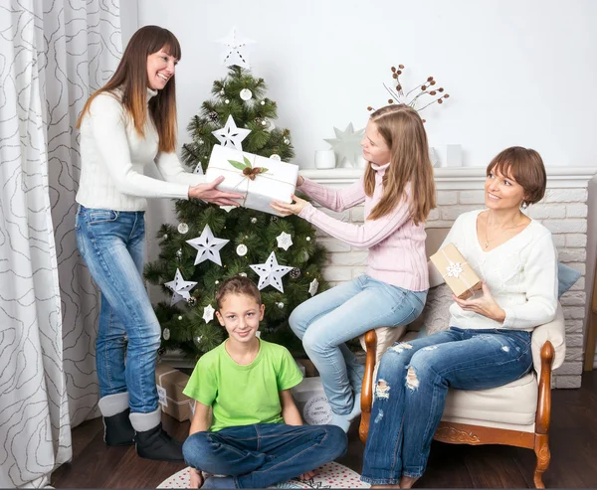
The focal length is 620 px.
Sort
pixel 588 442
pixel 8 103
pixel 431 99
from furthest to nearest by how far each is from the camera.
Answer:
pixel 431 99 → pixel 588 442 → pixel 8 103

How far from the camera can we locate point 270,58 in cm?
324

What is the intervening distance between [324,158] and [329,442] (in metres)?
1.49

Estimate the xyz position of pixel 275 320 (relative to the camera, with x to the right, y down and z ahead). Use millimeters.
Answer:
(-110, 356, 2914)

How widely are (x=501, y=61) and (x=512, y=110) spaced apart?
0.26 m

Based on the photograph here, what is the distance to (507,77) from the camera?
324 centimetres

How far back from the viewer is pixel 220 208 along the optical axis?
2.77m

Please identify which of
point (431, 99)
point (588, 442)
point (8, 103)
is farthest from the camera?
point (431, 99)

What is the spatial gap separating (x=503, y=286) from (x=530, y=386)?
1.16ft

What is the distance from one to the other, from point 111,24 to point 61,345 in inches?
56.3

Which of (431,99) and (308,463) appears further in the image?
(431,99)

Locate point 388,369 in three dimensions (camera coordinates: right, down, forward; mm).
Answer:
(302, 418, 2078)

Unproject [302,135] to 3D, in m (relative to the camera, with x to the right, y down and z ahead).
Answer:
(0.02, -0.58, 3.29)

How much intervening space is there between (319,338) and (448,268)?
527 millimetres

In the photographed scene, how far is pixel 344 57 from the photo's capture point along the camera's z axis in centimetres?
324

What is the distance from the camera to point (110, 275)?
89.8 inches

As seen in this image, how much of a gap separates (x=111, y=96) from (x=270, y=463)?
55.1 inches

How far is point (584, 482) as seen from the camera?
2207 mm

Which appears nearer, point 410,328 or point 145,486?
point 145,486

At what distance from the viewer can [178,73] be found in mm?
3271

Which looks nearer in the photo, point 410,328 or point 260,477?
point 260,477

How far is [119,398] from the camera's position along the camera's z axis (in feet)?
8.28

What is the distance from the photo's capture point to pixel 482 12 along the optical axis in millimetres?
3201
